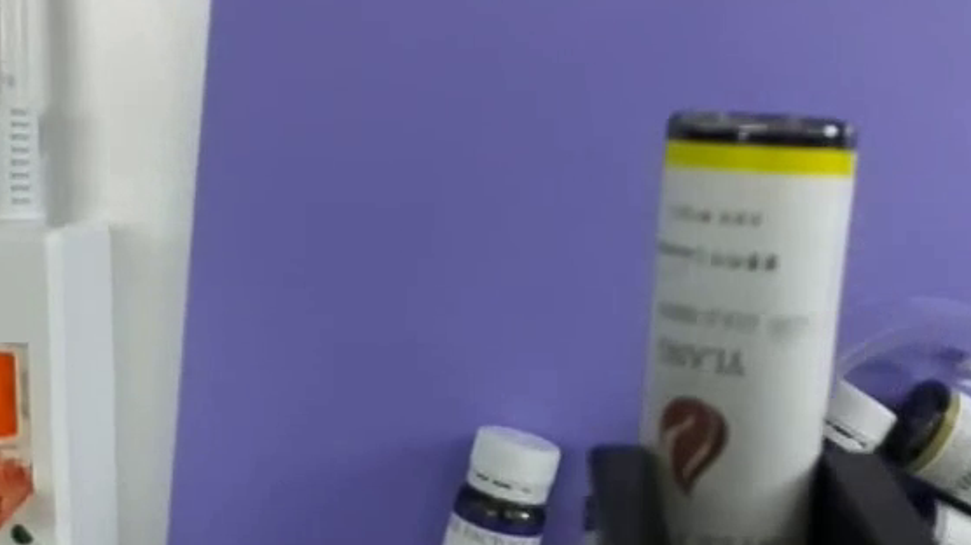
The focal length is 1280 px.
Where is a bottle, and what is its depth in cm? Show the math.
Pixel: (755, 313)
Edges: (648, 354), (830, 374)
Span in the image = sqrt((830 - 648)**2 + (374 - 354)**2) = 183 px
Physical span ~ 2.3 cm
Depth = focal length * physical span / span in the image = 1280 * 2.3 / 183 = 16.1 cm
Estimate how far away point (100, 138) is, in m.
0.32
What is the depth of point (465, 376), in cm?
33.4
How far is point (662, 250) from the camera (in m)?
0.16
